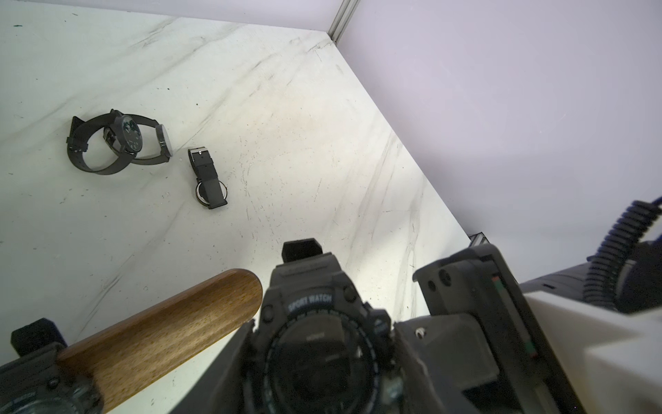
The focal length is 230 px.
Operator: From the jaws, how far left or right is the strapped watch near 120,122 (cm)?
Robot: Left 23.0cm
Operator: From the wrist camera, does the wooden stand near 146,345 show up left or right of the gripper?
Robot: Left
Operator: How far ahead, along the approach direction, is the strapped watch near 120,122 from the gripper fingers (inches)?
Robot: Around 8.2in
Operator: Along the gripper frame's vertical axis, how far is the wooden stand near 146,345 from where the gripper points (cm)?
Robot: Down 8.3cm
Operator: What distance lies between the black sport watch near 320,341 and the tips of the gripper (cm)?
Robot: Around 1.8cm
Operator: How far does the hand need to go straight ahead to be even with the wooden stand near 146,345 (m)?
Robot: Around 0.051m
